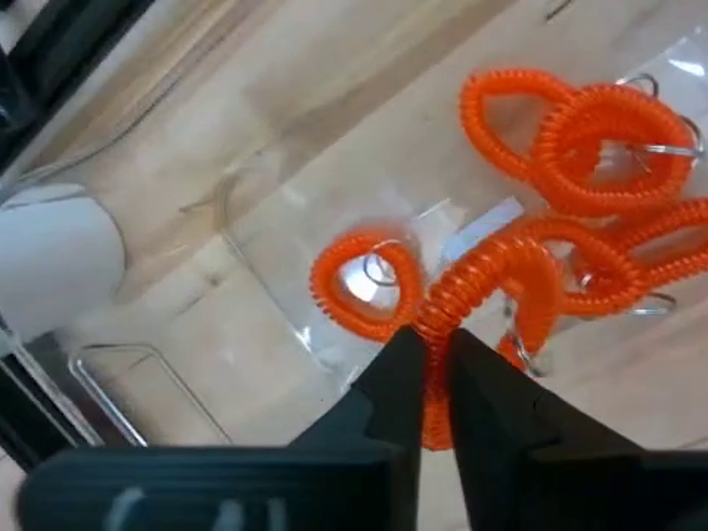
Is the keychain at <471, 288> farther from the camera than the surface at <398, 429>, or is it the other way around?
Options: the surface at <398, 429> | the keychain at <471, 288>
the keychain at <471, 288>
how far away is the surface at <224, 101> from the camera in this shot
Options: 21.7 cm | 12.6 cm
21.7 cm
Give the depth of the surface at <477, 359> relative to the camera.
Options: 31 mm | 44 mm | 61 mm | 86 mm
86 mm
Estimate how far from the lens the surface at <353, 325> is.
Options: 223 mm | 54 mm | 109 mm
223 mm
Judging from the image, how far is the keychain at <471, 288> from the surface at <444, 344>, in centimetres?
1.5 cm
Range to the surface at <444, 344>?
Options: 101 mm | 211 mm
101 mm
